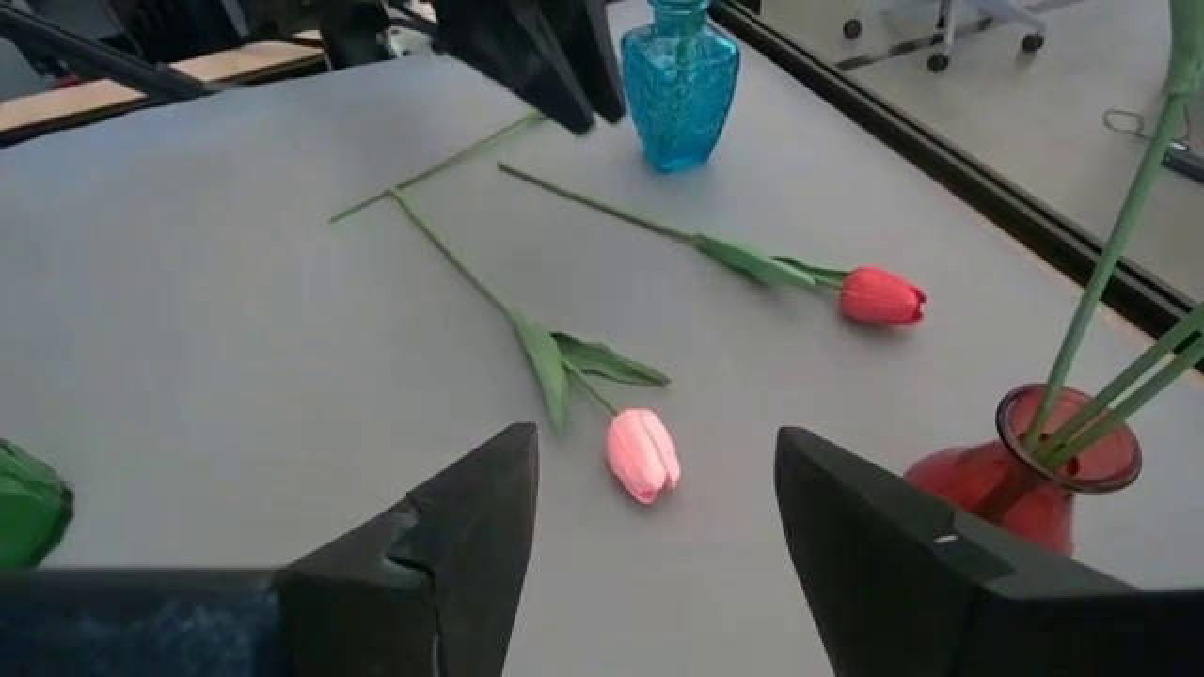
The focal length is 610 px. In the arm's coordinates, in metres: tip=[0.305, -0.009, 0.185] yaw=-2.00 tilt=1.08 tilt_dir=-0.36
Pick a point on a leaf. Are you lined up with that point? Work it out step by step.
Leaf: pixel (587, 356)
Where the gripper would land if lowered vertically: below the image
Error right in the image ~ -0.044 m
Error up in the image ~ 0.170 m
Image right, in the arm's axes = (cos(yaw), sin(yaw)) = (cos(-2.00), sin(-2.00)) = (-0.416, -0.909)
Image up, in the arm's axes = (-sin(yaw), cos(yaw)) = (0.909, -0.416)
Move = error right * image right + error up * image up = -0.044 * (-0.416, -0.909) + 0.170 * (0.909, -0.416) = (0.173, -0.031) m
New position = tip + move = (0.305, -0.009) + (0.173, -0.031) = (0.478, -0.040) m
Distance to move = sqrt(0.173**2 + (-0.031)**2) = 0.176 m
Lined up (within 0.02 m)? 0.176 >= 0.02, so no
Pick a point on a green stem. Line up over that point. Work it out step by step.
Green stem: pixel (1172, 106)
Where the gripper would land if lowered vertically: below the image
Error right in the image ~ 0.157 m
Error up in the image ~ 0.113 m
Image right, in the arm's axes = (cos(yaw), sin(yaw)) = (cos(-2.00), sin(-2.00)) = (-0.416, -0.909)
Image up, in the arm's axes = (-sin(yaw), cos(yaw)) = (0.909, -0.416)
Move = error right * image right + error up * image up = 0.157 * (-0.416, -0.909) + 0.113 * (0.909, -0.416) = (0.037, -0.190) m
New position = tip + move = (0.305, -0.009) + (0.037, -0.190) = (0.342, -0.199) m
Distance to move = sqrt(0.037**2 + (-0.190)**2) = 0.194 m
Lined up to begin with (within 0.02 m)? 0.194 >= 0.02, so no
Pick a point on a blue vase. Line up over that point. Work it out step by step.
Blue vase: pixel (680, 57)
Where the gripper would land if lowered vertically: below the image
Error right in the image ~ 0.029 m
Error up in the image ~ 0.353 m
Image right, in the arm's axes = (cos(yaw), sin(yaw)) = (cos(-2.00), sin(-2.00)) = (-0.416, -0.909)
Image up, in the arm's axes = (-sin(yaw), cos(yaw)) = (0.909, -0.416)
Move = error right * image right + error up * image up = 0.029 * (-0.416, -0.909) + 0.353 * (0.909, -0.416) = (0.309, -0.173) m
New position = tip + move = (0.305, -0.009) + (0.309, -0.173) = (0.614, -0.182) m
Distance to move = sqrt(0.309**2 + (-0.173)**2) = 0.354 m
Lined up to begin with (within 0.02 m)? 0.354 >= 0.02, so no
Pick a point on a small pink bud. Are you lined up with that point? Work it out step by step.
Small pink bud: pixel (642, 452)
Where the gripper would land if lowered vertically: below the image
Error right in the image ~ -0.013 m
Error up in the image ~ 0.095 m
Image right, in the arm's axes = (cos(yaw), sin(yaw)) = (cos(-2.00), sin(-2.00)) = (-0.416, -0.909)
Image up, in the arm's axes = (-sin(yaw), cos(yaw)) = (0.909, -0.416)
Move = error right * image right + error up * image up = -0.013 * (-0.416, -0.909) + 0.095 * (0.909, -0.416) = (0.092, -0.028) m
New position = tip + move = (0.305, -0.009) + (0.092, -0.028) = (0.397, -0.037) m
Distance to move = sqrt(0.092**2 + (-0.028)**2) = 0.096 m
Lined up (within 0.02 m)? 0.096 >= 0.02, so no
